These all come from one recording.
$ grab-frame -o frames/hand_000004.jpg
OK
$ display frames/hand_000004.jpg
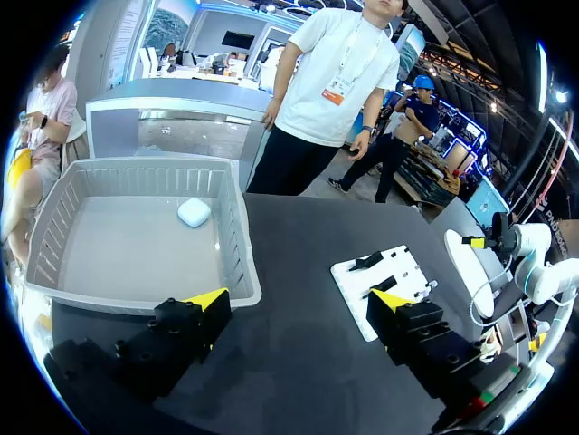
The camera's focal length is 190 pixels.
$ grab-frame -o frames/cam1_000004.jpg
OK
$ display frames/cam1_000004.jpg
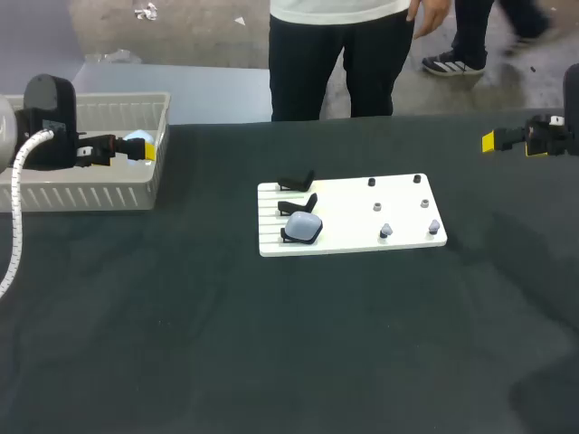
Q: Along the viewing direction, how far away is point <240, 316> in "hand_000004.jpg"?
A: 0.208 metres.
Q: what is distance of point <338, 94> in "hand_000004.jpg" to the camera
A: 0.582 metres.
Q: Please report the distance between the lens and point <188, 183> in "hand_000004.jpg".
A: 0.285 metres.
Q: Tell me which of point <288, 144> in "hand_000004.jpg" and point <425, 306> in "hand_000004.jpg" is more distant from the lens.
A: Point <288, 144> in "hand_000004.jpg".
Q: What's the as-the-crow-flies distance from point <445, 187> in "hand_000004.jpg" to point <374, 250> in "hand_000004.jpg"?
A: 3.236 metres.
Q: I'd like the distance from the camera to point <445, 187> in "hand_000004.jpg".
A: 2.531 metres.
